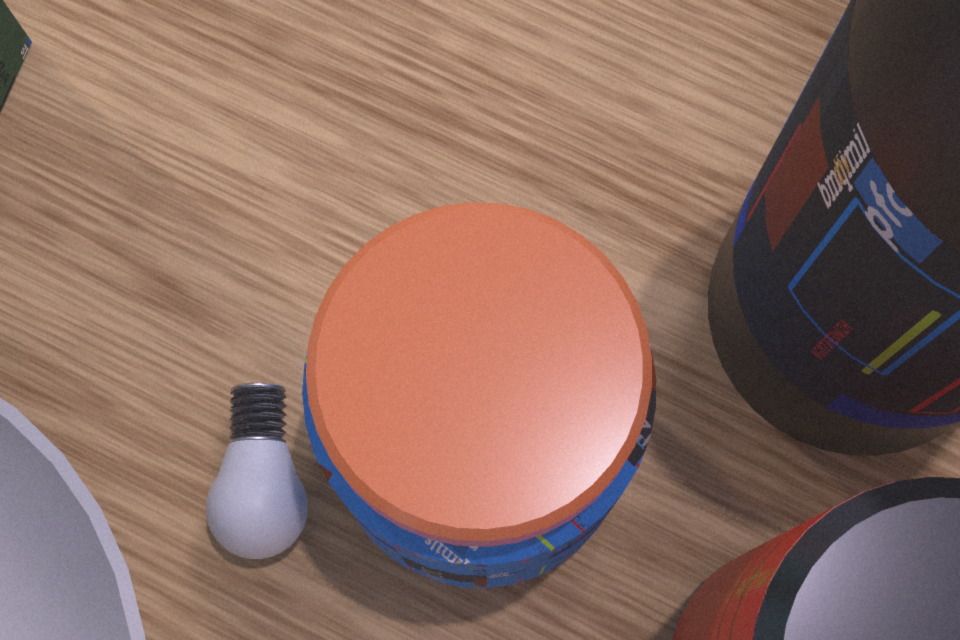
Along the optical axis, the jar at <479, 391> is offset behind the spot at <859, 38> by 2.0 inches.
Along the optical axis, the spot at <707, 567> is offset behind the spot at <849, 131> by 5.0 inches.
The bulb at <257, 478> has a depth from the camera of 13.5 inches.
